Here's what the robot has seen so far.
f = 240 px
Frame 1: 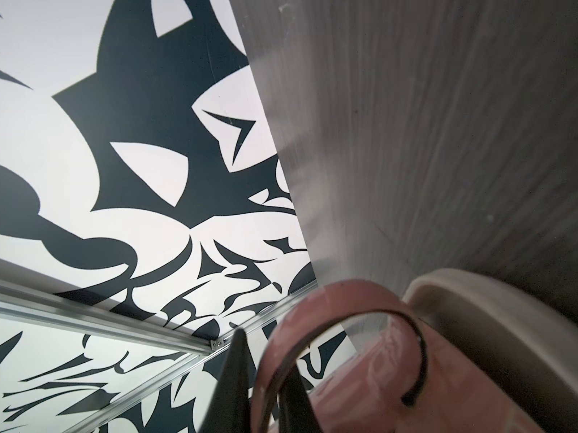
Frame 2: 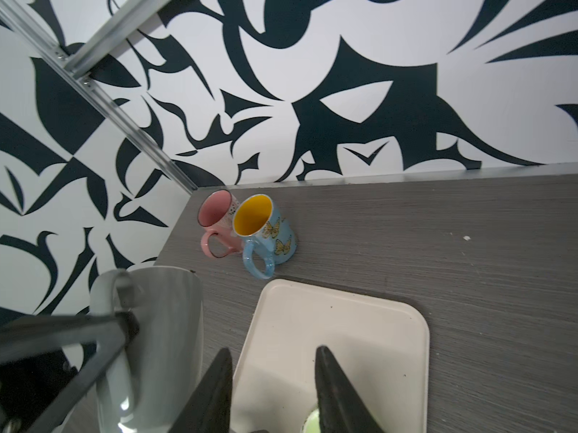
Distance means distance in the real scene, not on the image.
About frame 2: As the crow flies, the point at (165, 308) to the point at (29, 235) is 22.5 inches.
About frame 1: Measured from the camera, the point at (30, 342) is 15.5 inches away.
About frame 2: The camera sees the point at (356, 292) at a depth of 15.7 inches.
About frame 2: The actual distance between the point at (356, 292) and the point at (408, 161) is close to 10.1 inches.
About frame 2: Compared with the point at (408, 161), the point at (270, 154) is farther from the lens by 4.3 inches.
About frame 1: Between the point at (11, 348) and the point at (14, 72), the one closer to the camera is the point at (14, 72).
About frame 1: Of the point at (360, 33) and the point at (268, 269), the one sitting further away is the point at (268, 269).
